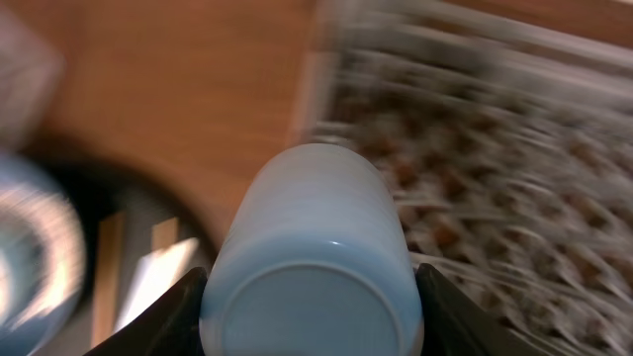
- How far into the scene is pixel (20, 312), counting from the camera (cm)? Roughly is fine. Digits only.
= 31
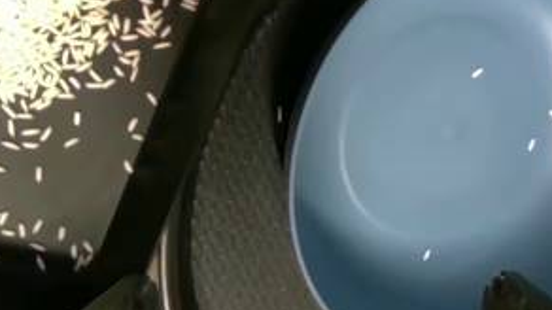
- How far into the scene is pixel (57, 133), counting from the camera (cm)? Roughly is fine. Digits only.
= 25
